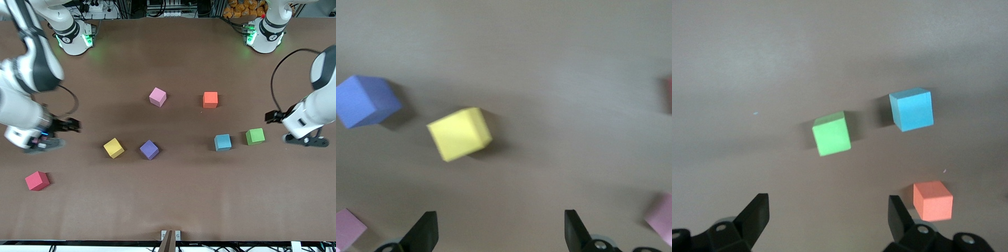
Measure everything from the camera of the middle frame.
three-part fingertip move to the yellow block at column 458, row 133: 7.1 cm left; 4.4 cm up; 15.7 cm forward
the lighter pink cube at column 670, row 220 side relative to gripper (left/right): right
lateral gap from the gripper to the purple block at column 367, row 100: 20.8 cm left
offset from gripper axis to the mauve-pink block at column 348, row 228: 30.1 cm left; 14.3 cm down
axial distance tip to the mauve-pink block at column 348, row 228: 22.4 cm
